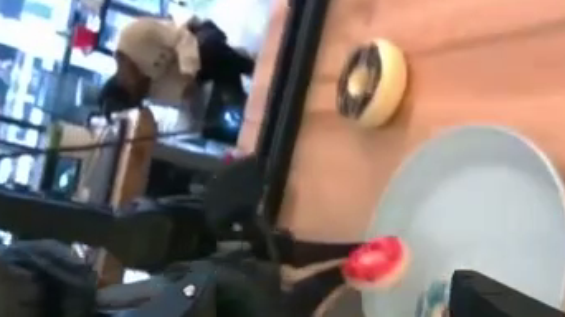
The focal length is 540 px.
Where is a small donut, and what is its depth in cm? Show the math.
Position in the image: (370, 88)
Edges: (355, 119), (392, 45)
Size in pixels = sqrt((392 - 355)**2 + (119 - 45)**2) = 83 px
Real size ~ 7.2 cm
Distance = focal length * real size / size in pixels = 540 * 7.2 / 83 = 46.8 cm
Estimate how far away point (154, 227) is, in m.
0.558
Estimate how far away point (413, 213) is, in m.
0.435
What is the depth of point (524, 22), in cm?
37.7
